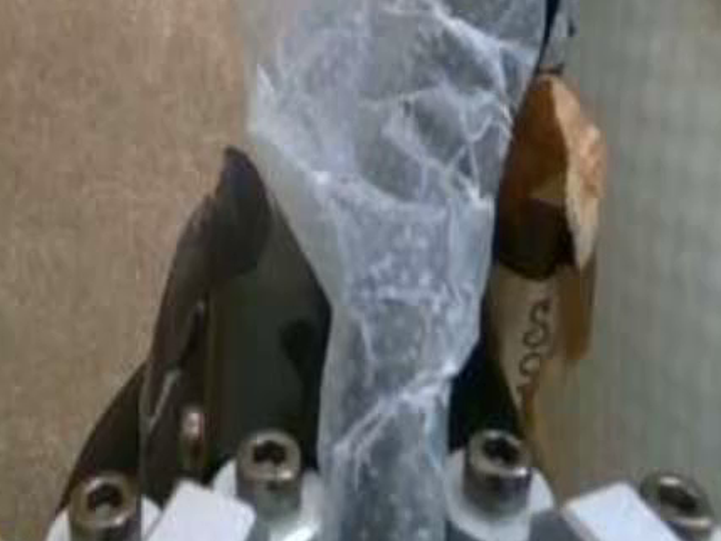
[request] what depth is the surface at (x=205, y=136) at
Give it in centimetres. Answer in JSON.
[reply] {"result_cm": 56.6}
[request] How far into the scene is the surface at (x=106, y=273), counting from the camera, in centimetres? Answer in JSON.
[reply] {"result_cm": 48.8}
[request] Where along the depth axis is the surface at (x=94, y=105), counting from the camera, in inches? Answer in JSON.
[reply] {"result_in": 20.6}
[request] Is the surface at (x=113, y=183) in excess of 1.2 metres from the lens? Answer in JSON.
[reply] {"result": false}
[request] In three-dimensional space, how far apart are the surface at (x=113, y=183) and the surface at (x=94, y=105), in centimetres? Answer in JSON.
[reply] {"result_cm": 4.5}
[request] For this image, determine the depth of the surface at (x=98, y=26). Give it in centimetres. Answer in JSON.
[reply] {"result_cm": 54.5}
